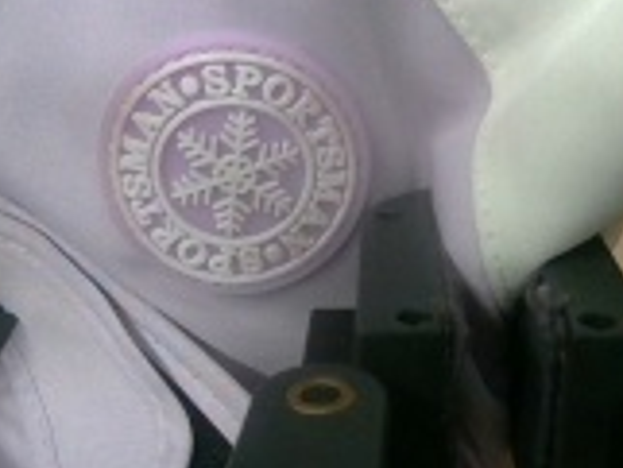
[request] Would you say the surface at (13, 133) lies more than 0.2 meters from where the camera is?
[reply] no
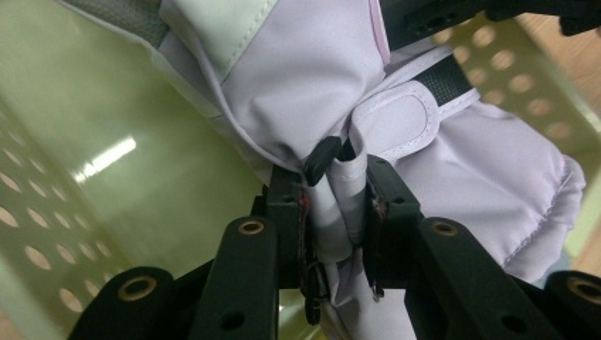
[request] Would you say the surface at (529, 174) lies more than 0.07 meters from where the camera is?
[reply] yes
